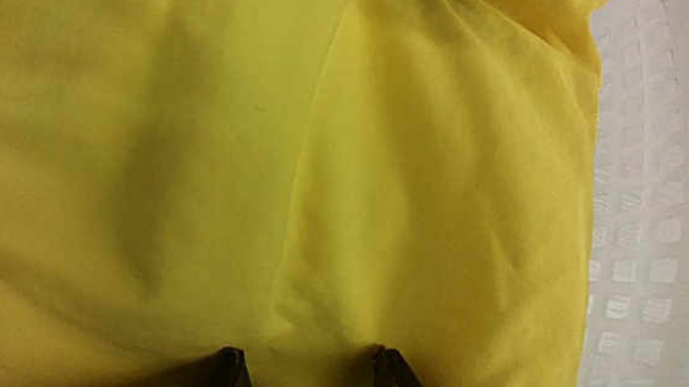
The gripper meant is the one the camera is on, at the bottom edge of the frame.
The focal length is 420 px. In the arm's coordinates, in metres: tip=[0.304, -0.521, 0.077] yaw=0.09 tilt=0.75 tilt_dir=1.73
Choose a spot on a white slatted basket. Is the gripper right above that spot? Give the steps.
White slatted basket: at (657, 236)
Where the gripper would land: (313, 368)
Gap right in the picture: about 0.165 m
Gap up in the picture: about 0.031 m
Picture right, in the arm's axes = (cos(yaw), sin(yaw)) = (cos(0.09), sin(0.09)) = (0.996, 0.090)
Picture up, in the arm's axes = (-sin(yaw), cos(yaw)) = (-0.090, 0.996)
Move = gap right * picture right + gap up * picture up = 0.165 * (0.996, 0.090) + 0.031 * (-0.090, 0.996) = (0.162, 0.046) m
Target = tip + move = (0.304, -0.521) + (0.162, 0.046) = (0.466, -0.475) m
Length of the move = sqrt(0.162^2 + 0.046^2) = 0.168 m
Lined up (within 0.02 m)? 0.168 >= 0.02, so no
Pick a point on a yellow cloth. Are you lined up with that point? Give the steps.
Yellow cloth: at (181, 175)
Where the gripper would land: (313, 368)
Gap right in the picture: about -0.026 m
Gap up in the picture: about 0.043 m
Picture right, in the arm's axes = (cos(yaw), sin(yaw)) = (cos(0.09), sin(0.09)) = (0.996, 0.090)
Picture up, in the arm's axes = (-sin(yaw), cos(yaw)) = (-0.090, 0.996)
Move = gap right * picture right + gap up * picture up = -0.026 * (0.996, 0.090) + 0.043 * (-0.090, 0.996) = (-0.030, 0.040) m
Target = tip + move = (0.304, -0.521) + (-0.030, 0.040) = (0.274, -0.481) m
Length of the move = sqrt((-0.030)^2 + 0.040^2) = 0.050 m
Lined up (within 0.02 m)? 0.050 >= 0.02, so no
